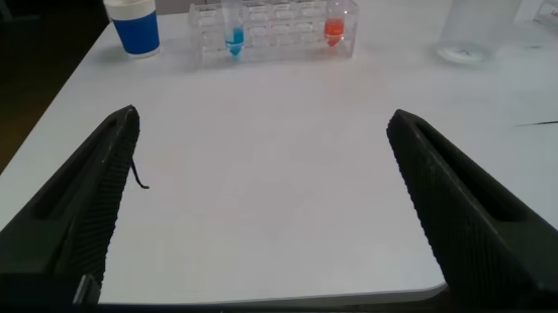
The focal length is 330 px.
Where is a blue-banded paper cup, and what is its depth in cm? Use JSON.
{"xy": [141, 33], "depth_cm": 51.1}
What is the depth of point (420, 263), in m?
0.25
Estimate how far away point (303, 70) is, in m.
0.47
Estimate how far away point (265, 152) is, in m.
0.35
